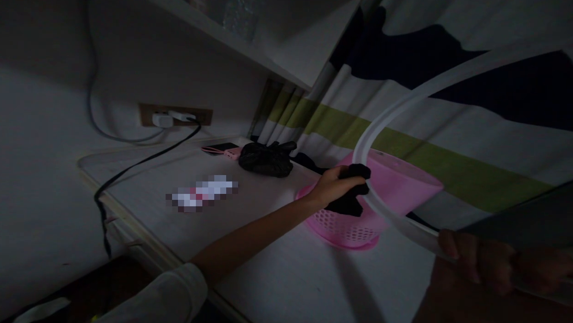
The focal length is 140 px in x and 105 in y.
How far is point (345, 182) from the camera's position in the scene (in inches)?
8.60

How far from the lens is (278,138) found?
745 mm

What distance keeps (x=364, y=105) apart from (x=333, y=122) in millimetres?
158

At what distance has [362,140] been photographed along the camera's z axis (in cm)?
26.2

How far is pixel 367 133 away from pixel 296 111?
44.7 cm

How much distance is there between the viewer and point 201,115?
507 mm

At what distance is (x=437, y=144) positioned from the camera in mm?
521

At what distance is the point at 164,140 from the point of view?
0.469 meters

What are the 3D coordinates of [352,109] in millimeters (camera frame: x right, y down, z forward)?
(273, -281, 583)

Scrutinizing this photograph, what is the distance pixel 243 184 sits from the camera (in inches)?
17.78

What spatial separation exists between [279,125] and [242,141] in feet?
0.762

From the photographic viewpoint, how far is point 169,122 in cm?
42.0

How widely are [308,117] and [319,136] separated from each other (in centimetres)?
14.5

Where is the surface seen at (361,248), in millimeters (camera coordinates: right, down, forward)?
(197, 303, 374)

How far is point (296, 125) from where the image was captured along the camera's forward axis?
0.693m

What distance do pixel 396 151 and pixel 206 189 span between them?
712 millimetres

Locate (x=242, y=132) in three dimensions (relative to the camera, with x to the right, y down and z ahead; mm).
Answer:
(-222, -195, 730)

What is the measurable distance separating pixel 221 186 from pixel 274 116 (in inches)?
18.84
